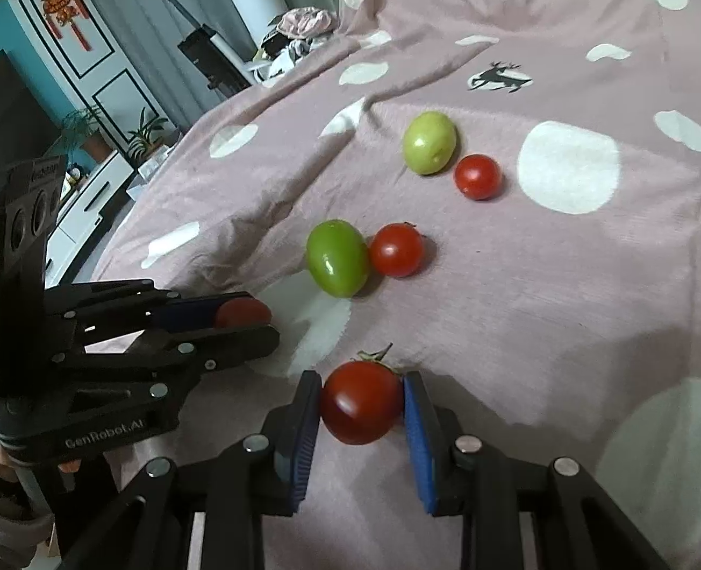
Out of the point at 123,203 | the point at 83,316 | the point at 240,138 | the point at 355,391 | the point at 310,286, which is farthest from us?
the point at 123,203

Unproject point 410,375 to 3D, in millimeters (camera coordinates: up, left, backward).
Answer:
(-32, -21, -112)

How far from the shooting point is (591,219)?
5.94 inches

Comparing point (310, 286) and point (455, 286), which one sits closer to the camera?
point (455, 286)

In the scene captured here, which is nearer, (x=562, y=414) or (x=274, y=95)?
(x=562, y=414)

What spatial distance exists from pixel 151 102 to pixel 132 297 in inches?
95.36

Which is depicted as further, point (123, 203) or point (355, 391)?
point (123, 203)

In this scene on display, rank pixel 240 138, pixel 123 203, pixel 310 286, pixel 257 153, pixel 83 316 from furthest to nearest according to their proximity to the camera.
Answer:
pixel 123 203 > pixel 240 138 > pixel 257 153 > pixel 310 286 > pixel 83 316

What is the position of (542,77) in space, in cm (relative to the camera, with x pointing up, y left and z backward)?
(22.3, -19.8, -25.2)

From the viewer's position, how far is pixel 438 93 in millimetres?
269

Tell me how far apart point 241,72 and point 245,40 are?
22.0 centimetres

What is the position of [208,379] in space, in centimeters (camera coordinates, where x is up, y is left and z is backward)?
(-5.4, 8.4, -17.4)

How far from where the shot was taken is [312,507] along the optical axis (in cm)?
11.7

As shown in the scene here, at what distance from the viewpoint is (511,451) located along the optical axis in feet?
0.345

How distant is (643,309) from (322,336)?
16.4 cm

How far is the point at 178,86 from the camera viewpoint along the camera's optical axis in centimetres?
158.4

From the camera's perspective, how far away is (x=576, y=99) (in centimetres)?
21.4

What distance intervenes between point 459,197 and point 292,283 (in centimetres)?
11.8

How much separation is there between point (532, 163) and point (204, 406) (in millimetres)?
248

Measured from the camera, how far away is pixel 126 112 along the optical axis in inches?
64.44

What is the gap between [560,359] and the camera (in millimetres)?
117

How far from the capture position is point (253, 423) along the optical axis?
5.91 inches

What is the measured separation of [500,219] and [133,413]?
20.0 centimetres
